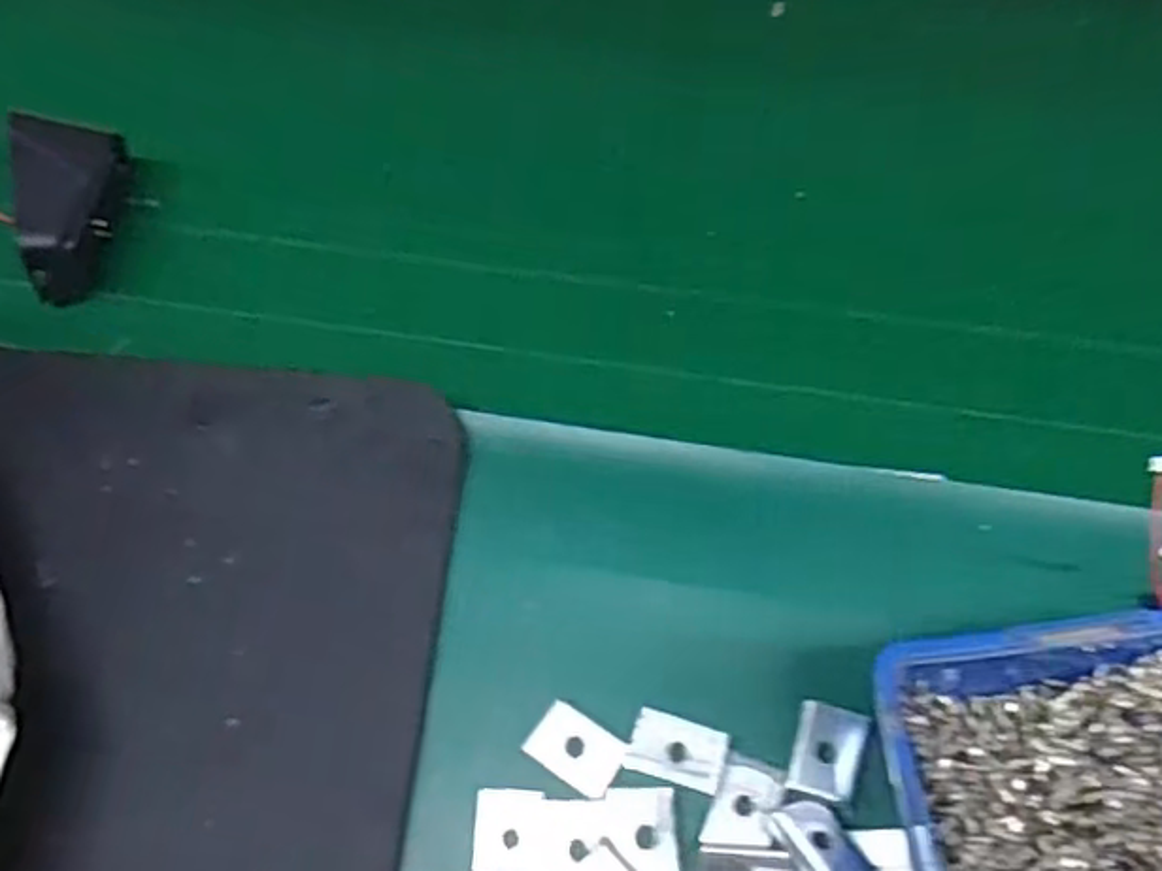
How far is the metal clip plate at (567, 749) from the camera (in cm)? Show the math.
Opposite edges: (537, 723), (615, 777)
Actual span ≈ 2.9 cm
Apparent span = √((615 − 537)² + (777 − 723)²) = 95 px
Focal length ≈ 1060 px
Distance from the camera = focal length × actual span / apparent span = 1060 × 2.9 / 95 = 32.4 cm
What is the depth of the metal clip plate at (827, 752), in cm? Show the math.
Opposite edges: (838, 706), (815, 797)
Actual span ≈ 2.8 cm
Apparent span = √((838 − 815)² + (797 − 706)²) = 94 px
Distance from the camera = focal length × actual span / apparent span = 1060 × 2.8 / 94 = 31.6 cm
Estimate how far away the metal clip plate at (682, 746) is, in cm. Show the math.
Opposite edges: (630, 736), (724, 766)
Actual span ≈ 3.0 cm
Apparent span = √((724 − 630)² + (766 − 736)²) = 99 px
Distance from the camera = focal length × actual span / apparent span = 1060 × 3.0 / 99 = 32.1 cm
